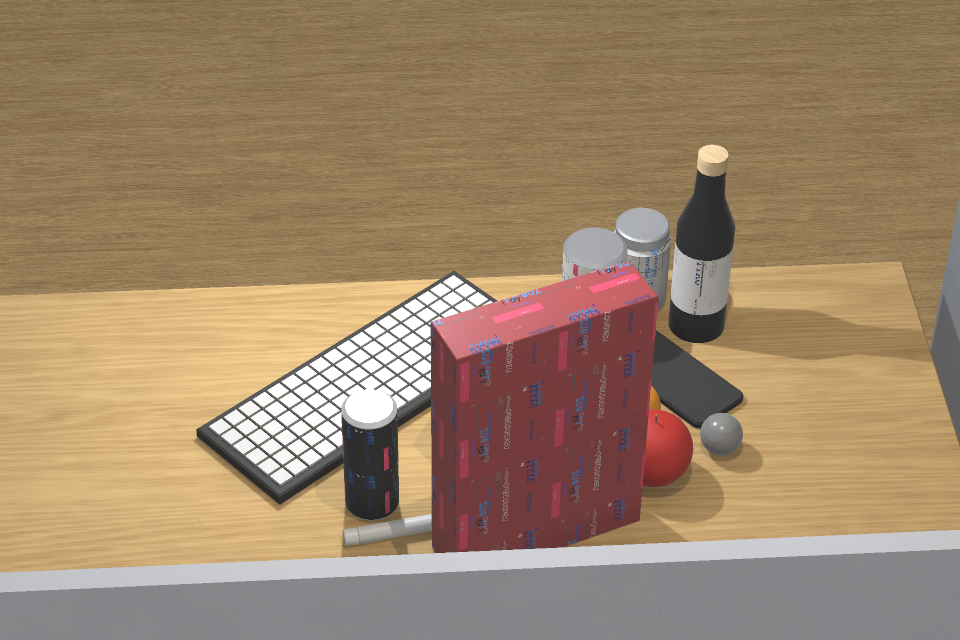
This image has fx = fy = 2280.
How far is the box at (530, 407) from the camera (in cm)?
220.6
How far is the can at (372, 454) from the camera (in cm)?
215.3
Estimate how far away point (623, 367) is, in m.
2.08
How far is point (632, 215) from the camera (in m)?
2.41
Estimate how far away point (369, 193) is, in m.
3.75
